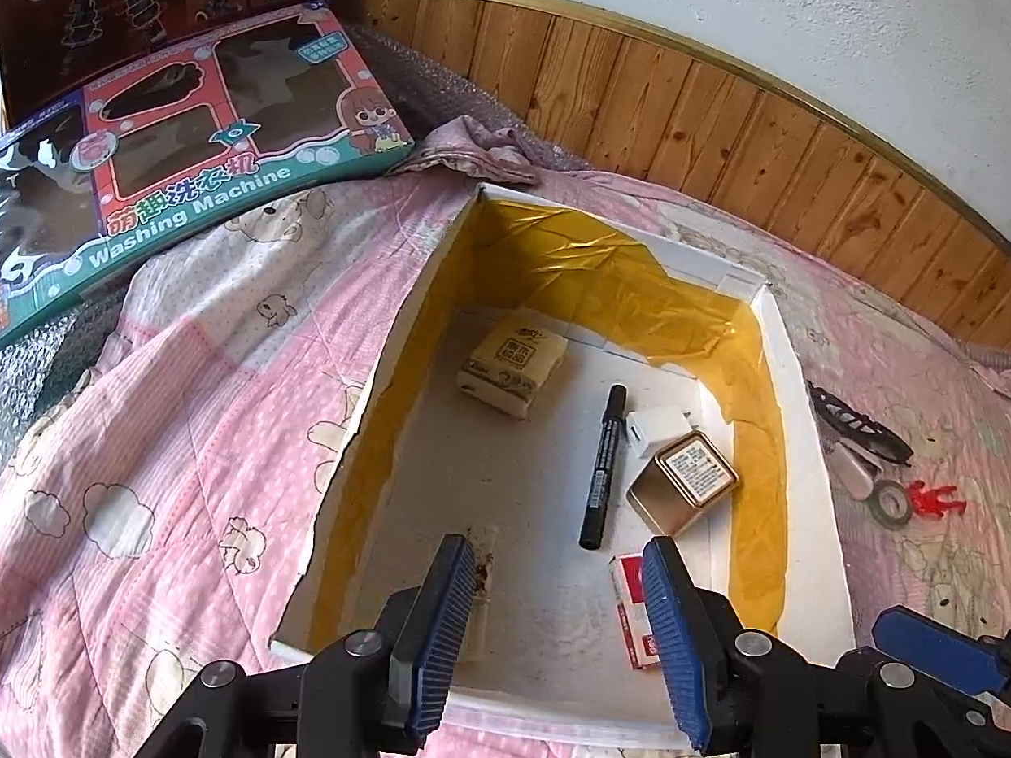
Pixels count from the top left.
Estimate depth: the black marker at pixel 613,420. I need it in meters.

approximately 0.362m

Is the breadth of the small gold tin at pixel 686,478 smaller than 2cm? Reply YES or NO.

NO

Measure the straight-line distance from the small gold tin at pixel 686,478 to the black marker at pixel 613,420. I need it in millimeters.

approximately 82mm

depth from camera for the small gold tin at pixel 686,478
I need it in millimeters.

approximately 300mm

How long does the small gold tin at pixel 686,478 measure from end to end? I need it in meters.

approximately 0.067m

